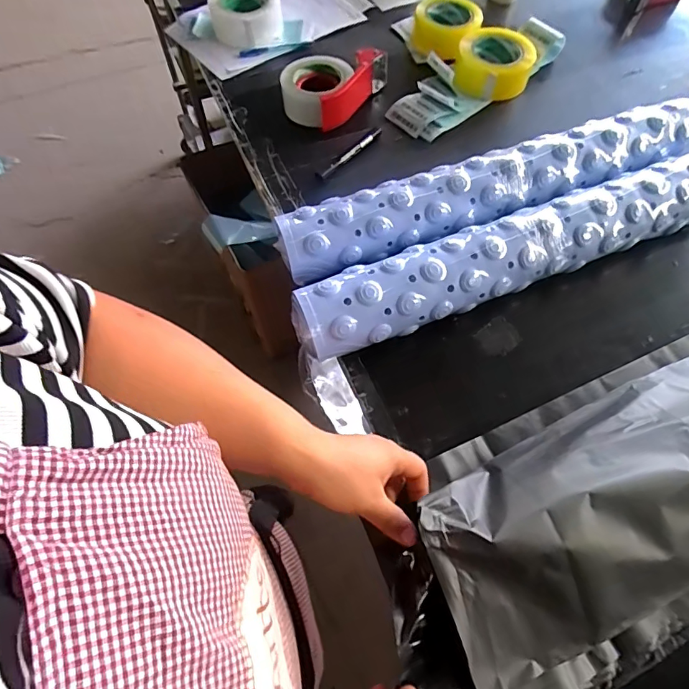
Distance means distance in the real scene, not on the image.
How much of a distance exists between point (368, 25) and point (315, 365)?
66.6cm

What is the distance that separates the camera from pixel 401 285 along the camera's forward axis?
1.626 feet

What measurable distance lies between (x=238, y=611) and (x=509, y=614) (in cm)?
23.1

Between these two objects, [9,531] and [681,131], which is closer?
[9,531]

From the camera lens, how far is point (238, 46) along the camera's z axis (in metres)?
0.831

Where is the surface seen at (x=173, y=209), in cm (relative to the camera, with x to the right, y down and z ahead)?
(-66.2, -52.3, 178.8)

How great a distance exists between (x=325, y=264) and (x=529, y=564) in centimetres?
36.4

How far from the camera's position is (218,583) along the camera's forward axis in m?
0.230

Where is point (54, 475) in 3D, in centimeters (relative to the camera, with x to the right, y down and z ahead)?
(-11.6, 5.2, 18.7)

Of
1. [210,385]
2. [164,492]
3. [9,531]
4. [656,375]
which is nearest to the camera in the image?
[9,531]

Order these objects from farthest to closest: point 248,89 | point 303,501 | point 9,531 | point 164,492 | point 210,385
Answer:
point 303,501 → point 248,89 → point 210,385 → point 164,492 → point 9,531

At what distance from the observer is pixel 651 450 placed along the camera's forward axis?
1.279 ft

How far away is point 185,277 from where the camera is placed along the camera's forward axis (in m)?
1.638

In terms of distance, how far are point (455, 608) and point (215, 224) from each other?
1056mm

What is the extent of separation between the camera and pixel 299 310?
49.1 cm

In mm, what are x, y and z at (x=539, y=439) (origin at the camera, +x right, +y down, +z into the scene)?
(187, 90, 439)

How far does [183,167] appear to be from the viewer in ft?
4.441

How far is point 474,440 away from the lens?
18.70 inches

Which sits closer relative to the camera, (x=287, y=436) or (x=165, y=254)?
(x=287, y=436)

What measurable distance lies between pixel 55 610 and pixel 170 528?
0.059 metres

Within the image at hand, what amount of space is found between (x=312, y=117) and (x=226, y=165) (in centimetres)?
67.5

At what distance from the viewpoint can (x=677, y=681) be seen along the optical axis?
1.465 ft

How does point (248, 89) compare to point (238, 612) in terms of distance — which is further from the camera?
point (248, 89)
